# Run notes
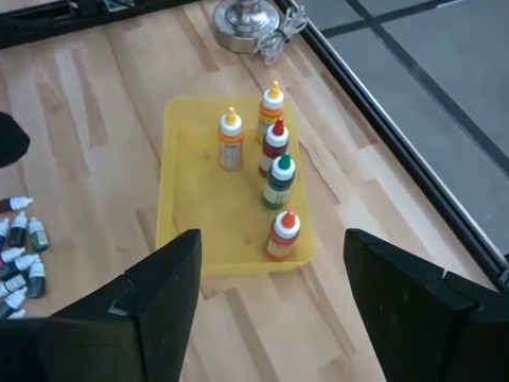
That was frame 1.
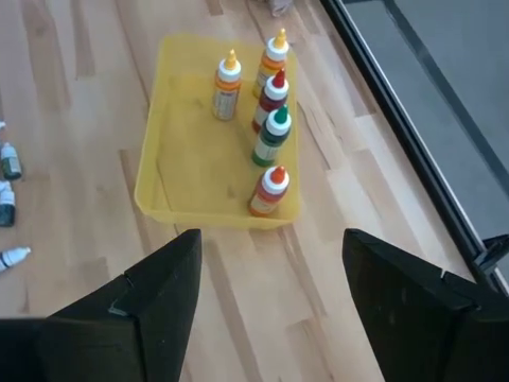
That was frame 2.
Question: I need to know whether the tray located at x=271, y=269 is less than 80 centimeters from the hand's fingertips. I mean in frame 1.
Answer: yes

